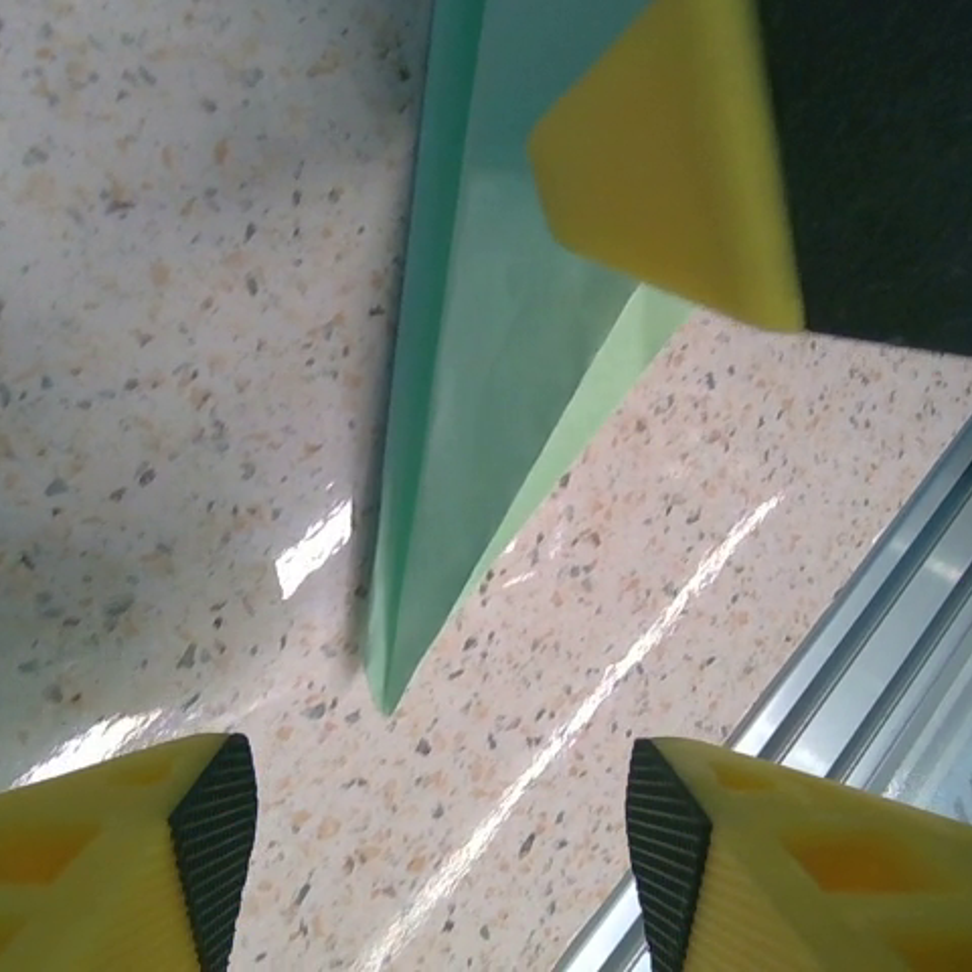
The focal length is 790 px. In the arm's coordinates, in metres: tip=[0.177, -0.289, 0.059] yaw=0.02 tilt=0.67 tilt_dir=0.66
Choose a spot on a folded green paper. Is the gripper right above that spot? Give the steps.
Folded green paper: pixel (480, 385)
Spot straight below the gripper: (286, 661)
Offset right in the picture ≈ 0.033 m
Offset up in the picture ≈ 0.047 m
Picture right, in the arm's axes = (cos(yaw), sin(yaw)) = (cos(0.02), sin(0.02)) = (1.000, 0.020)
Picture up, in the arm's axes = (-sin(yaw), cos(yaw)) = (-0.020, 1.000)
Move = offset right · picture right + offset up · picture up = 0.033 · (1.000, 0.020) + 0.047 · (-0.020, 1.000) = (0.032, 0.048) m
Target = tip + move = (0.177, -0.289) + (0.032, 0.048) = (0.209, -0.241) m
Distance to move = √(0.032² + 0.048²) = 0.058 m
Lined up (within 0.02 m)? 0.058 ≥ 0.02, so no
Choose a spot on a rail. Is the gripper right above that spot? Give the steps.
Rail: pixel (885, 638)
Spot straight below the gripper: (286, 661)
Offset right in the picture ≈ 0.188 m
Offset up in the picture ≈ -0.025 m, ignoring height (the point only appears above the landing spot because of the viewpoint)
Picture right, in the arm's axes = (cos(yaw), sin(yaw)) = (cos(0.02), sin(0.02)) = (1.000, 0.020)
Picture up, in the arm's axes = (-sin(yaw), cos(yaw)) = (-0.020, 1.000)
Move = offset right · picture right + offset up · picture up = 0.188 · (1.000, 0.020) + (-0.025) · (-0.020, 1.000) = (0.189, -0.021) m
Target = tip + move = (0.177, -0.289) + (0.189, -0.021) = (0.366, -0.310) m
Distance to move = √(0.189² + (-0.021)²) = 0.190 m
Lined up (within 0.02 m)? 0.190 ≥ 0.02, so no
